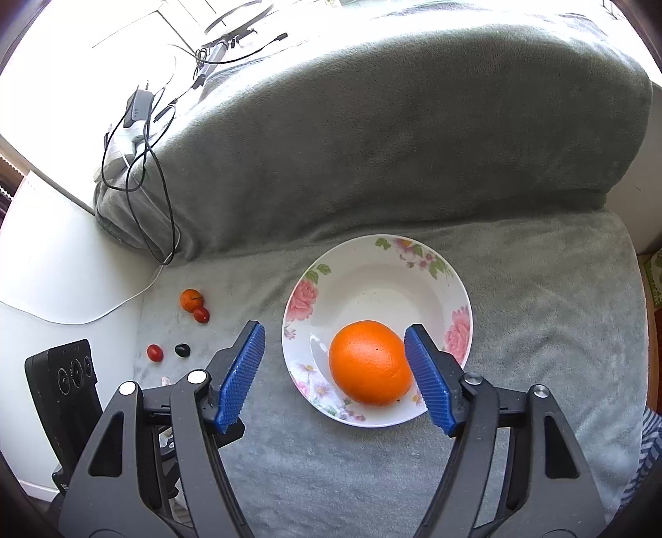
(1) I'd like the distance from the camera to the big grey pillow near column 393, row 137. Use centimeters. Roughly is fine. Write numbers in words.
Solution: Nineteen centimetres
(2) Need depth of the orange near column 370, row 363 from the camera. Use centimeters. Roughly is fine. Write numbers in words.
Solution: Seventeen centimetres
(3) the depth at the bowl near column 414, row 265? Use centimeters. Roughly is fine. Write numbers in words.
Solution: Twenty-three centimetres
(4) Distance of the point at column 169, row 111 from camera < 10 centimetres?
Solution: No
